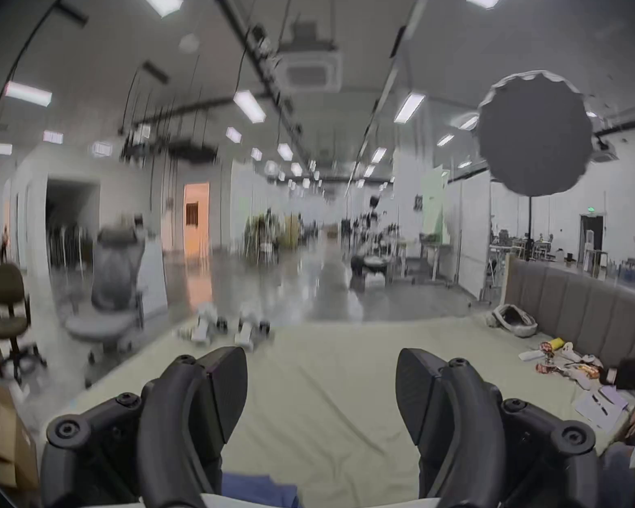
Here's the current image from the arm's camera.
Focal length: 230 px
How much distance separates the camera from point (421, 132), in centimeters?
573.4 centimeters
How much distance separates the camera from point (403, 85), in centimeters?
508.9 centimeters
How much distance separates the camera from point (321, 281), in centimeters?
428.2 centimeters
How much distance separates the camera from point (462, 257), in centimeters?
333.9 centimeters
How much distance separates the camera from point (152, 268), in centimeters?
219.2 centimeters
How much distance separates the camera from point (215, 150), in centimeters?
681.4 centimeters
